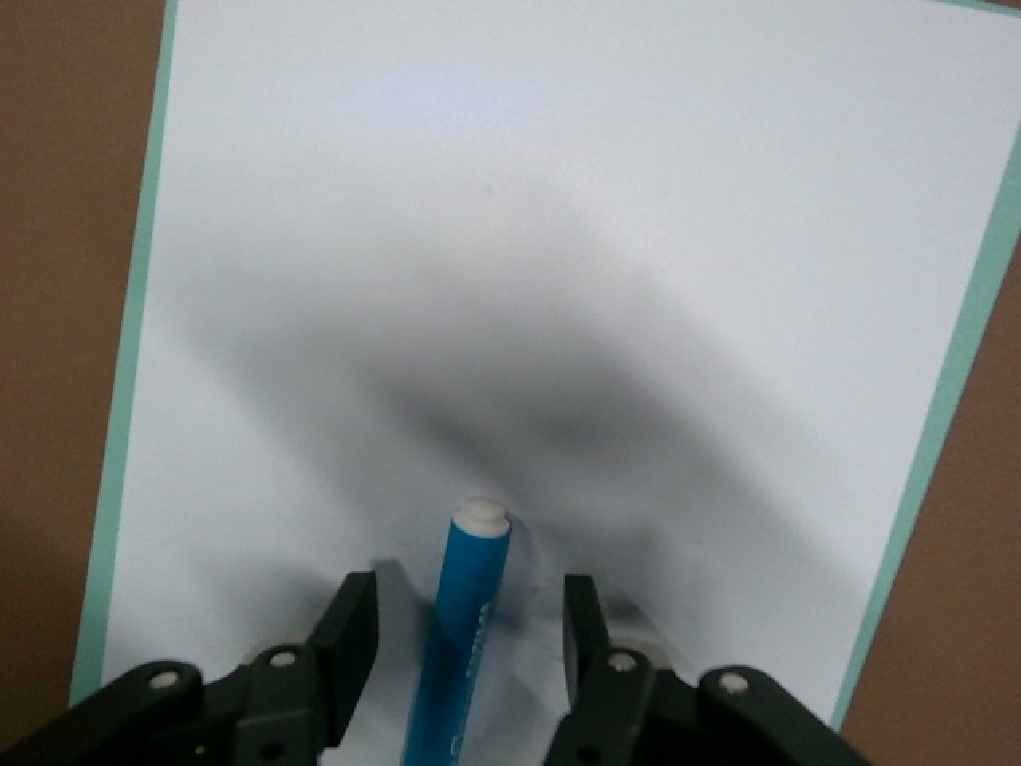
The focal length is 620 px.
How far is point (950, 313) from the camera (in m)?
0.156
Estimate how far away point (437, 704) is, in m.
0.165
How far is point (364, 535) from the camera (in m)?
0.174
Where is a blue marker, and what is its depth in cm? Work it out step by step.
Position in the image: (480, 527)
Edges: (432, 629), (482, 640)
Size in the image = √((482 − 432)² + (640 − 629)²) = 51 px
True size ≈ 1.4 cm
Depth = focal length × true size / size in the image = 620 × 1.4 / 51 = 17.0 cm
